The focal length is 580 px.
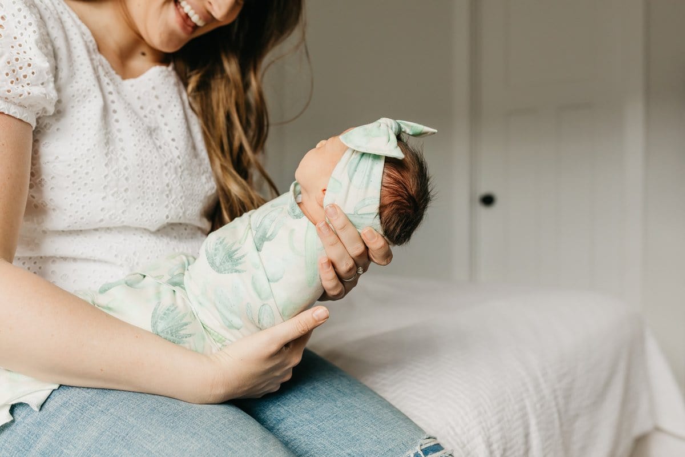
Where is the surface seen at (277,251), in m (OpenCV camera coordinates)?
(-0.09, 0.03, 0.76)

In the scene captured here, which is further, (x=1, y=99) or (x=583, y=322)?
(x=583, y=322)

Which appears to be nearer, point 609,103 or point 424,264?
point 609,103

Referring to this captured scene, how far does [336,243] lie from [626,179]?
8.43ft

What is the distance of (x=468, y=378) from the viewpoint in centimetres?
103

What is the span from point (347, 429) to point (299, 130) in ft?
10.6

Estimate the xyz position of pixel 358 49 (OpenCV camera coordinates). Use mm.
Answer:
(97, -1102, 3611)

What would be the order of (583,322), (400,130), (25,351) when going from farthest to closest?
(583,322) > (400,130) > (25,351)

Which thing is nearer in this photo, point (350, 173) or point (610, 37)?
point (350, 173)

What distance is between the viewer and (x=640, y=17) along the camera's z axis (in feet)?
9.11

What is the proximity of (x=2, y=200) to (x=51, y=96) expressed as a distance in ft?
0.56

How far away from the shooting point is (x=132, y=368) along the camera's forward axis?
680 mm

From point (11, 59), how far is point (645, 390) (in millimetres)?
1481

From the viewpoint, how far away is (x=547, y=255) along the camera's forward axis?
3.17 metres

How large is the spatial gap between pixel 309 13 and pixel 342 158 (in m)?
3.14

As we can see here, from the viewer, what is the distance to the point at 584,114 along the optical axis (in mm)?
3018

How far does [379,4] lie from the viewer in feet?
11.6

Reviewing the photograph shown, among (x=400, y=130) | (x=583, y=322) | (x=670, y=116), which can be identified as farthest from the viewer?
(x=670, y=116)

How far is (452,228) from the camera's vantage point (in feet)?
11.2

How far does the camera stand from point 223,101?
1177 mm

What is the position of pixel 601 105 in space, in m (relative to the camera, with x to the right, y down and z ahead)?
(1.31, -0.62, 2.96)

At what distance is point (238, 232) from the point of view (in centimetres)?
82

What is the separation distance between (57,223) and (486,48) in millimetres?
2896
